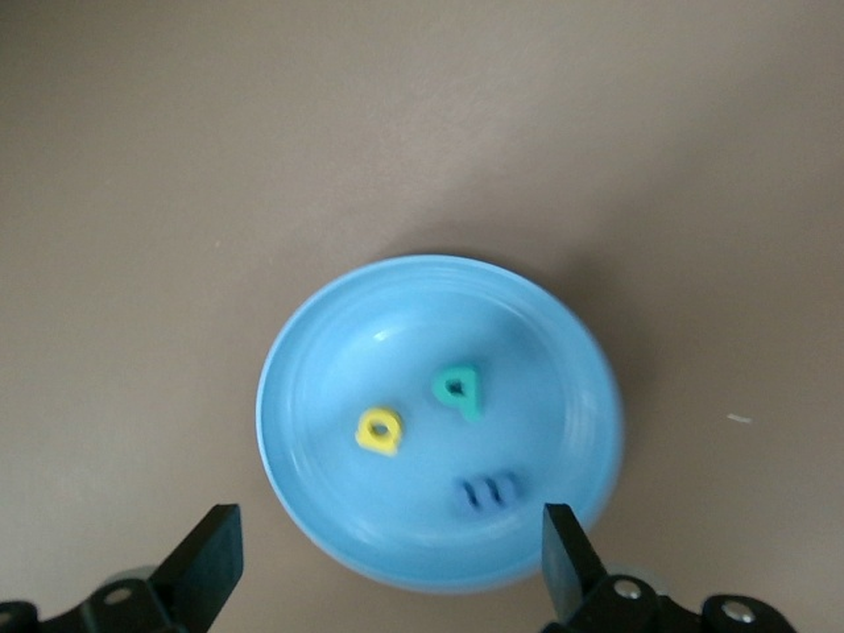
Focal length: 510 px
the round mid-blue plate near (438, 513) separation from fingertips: 15.1 centimeters
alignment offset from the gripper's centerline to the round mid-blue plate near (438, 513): right by 1.7 centimeters and down by 6.4 centimeters
